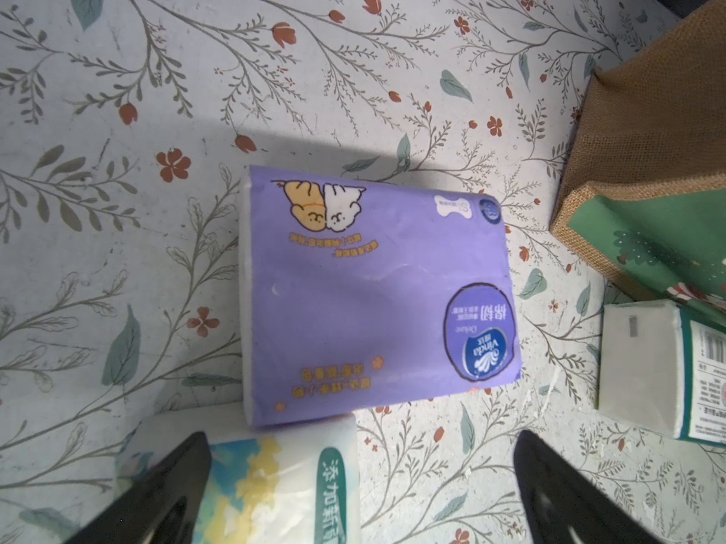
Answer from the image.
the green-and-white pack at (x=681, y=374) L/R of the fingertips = right
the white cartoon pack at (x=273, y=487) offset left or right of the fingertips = 0.032m left
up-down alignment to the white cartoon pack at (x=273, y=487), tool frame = 0.027m down
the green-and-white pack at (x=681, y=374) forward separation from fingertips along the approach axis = 0.100m
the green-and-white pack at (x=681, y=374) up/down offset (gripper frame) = 0.069m down
